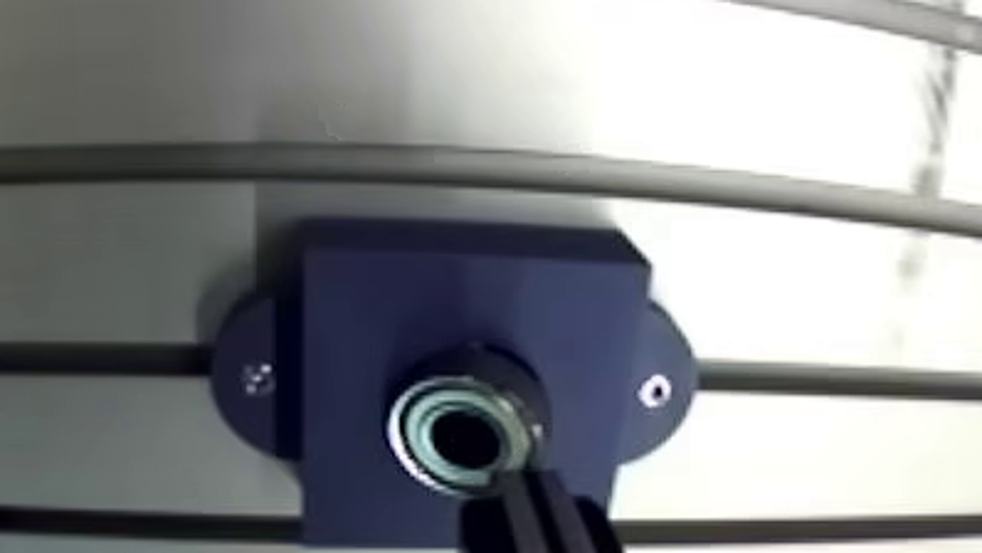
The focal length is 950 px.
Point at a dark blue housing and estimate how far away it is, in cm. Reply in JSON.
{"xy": [381, 314], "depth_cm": 20.0}
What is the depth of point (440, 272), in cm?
19.6
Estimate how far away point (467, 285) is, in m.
0.198
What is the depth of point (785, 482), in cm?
25.1
